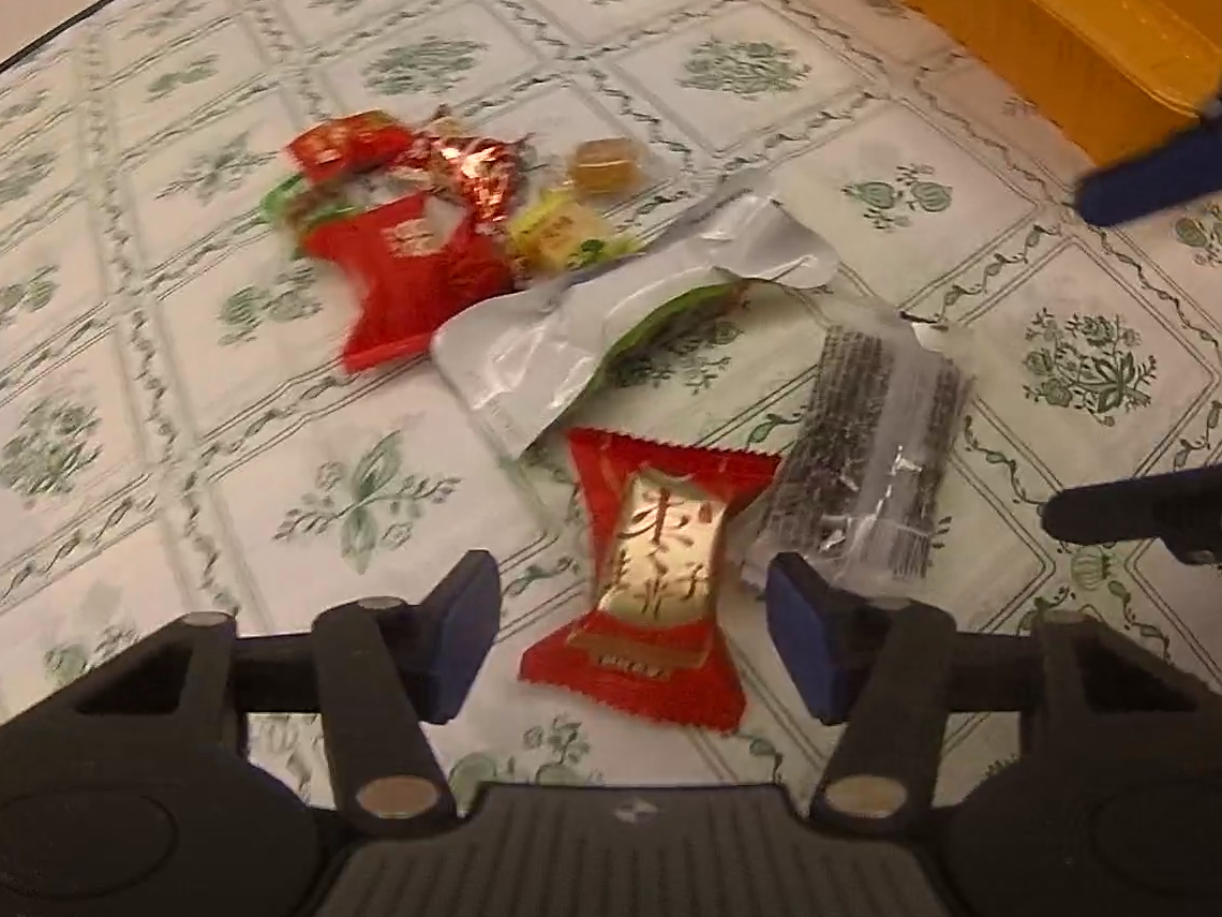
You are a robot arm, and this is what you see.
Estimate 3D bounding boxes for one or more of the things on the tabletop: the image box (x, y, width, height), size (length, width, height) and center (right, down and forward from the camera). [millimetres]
1. red candy packet: [519, 429, 259, 304], [65, 50, 31], [10, 28, 189] mm
2. red candy packet: [302, 194, 210, 178], [56, 51, 25], [-63, -56, 239] mm

